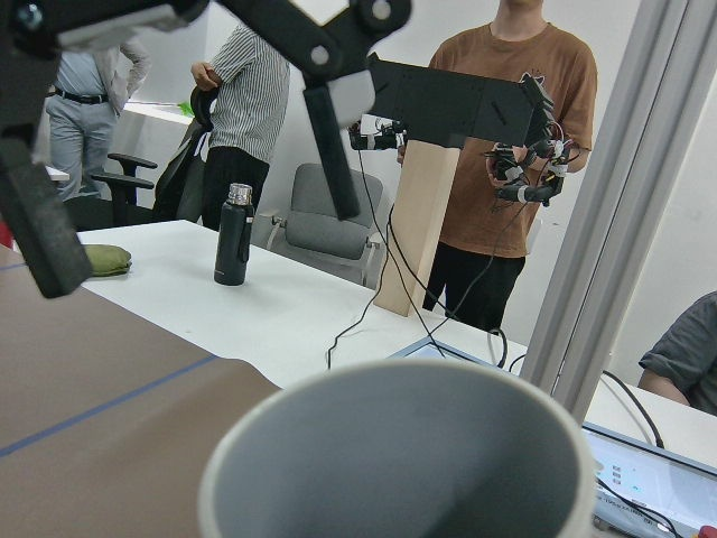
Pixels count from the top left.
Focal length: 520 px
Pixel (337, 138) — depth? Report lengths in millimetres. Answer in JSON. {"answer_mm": 178}
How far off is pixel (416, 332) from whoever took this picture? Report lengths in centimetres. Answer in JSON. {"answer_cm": 114.0}
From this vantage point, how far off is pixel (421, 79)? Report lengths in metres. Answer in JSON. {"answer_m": 1.097}
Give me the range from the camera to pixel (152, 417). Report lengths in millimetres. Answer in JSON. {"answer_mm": 541}
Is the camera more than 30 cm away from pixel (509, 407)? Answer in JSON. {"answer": false}
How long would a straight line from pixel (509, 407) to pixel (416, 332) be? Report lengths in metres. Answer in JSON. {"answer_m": 1.002}
